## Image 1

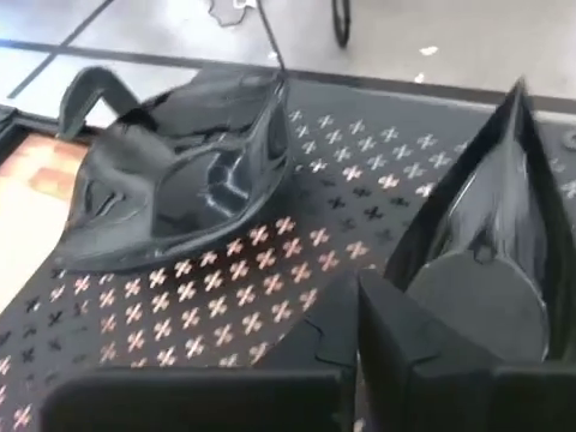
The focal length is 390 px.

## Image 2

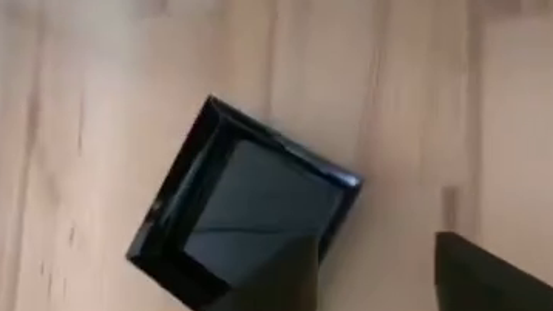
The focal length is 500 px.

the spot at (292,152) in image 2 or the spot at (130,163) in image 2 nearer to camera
The spot at (292,152) in image 2.
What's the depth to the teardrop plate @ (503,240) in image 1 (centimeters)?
Close to 9.9 cm.
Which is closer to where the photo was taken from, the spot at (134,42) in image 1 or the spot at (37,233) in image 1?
the spot at (37,233) in image 1
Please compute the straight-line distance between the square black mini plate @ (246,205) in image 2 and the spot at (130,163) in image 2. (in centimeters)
They're about 5.9 cm apart.
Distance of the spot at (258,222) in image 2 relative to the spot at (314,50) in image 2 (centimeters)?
Looks like 6.2 cm.
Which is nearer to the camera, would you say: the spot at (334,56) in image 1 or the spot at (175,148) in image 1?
It looks like the spot at (175,148) in image 1 is nearer.
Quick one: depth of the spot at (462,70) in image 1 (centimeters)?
144.1 cm, roughly.
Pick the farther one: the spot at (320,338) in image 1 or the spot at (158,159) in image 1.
Looks like the spot at (158,159) in image 1.
